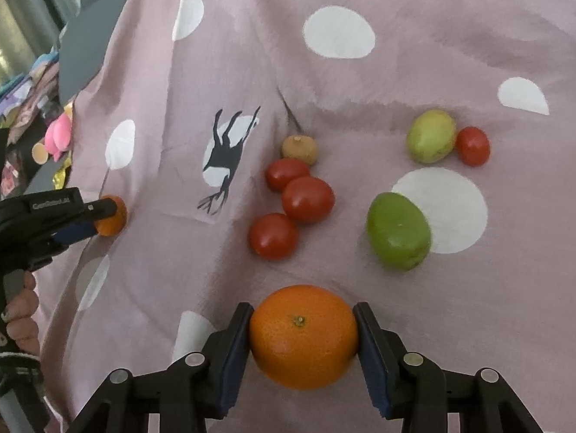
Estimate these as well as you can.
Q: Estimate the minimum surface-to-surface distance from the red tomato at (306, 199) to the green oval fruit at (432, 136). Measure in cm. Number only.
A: 6.3
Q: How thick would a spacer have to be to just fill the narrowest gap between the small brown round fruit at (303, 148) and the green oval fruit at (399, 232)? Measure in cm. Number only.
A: 6.9
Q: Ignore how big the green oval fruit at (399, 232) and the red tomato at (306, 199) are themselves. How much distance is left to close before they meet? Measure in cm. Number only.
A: 2.6
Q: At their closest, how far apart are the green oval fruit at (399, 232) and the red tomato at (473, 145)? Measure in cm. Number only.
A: 7.1
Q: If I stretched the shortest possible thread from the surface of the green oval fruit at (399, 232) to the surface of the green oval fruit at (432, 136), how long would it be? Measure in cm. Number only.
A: 4.9
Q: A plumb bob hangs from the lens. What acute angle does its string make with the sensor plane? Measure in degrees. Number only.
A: 51
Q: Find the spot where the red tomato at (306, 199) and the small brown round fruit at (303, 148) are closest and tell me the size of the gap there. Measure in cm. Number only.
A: 3.1
